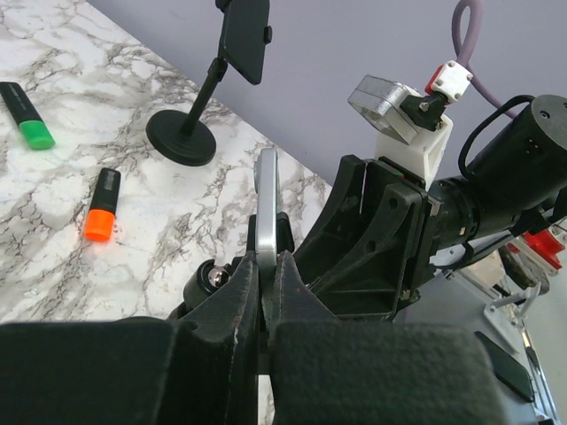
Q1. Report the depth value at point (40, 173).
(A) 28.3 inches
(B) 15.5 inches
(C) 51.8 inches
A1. (B)

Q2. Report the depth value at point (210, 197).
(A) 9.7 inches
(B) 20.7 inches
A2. (B)

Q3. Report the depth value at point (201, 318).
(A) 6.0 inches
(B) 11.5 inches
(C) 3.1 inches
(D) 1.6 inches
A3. (C)

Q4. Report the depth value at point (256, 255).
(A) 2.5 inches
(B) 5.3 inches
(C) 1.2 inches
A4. (B)

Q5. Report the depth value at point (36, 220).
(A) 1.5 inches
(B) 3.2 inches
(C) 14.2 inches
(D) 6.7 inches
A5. (C)

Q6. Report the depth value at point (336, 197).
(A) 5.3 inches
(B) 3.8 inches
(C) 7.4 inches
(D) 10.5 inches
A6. (D)

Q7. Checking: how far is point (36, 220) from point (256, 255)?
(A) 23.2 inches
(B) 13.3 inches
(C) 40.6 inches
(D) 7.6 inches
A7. (B)

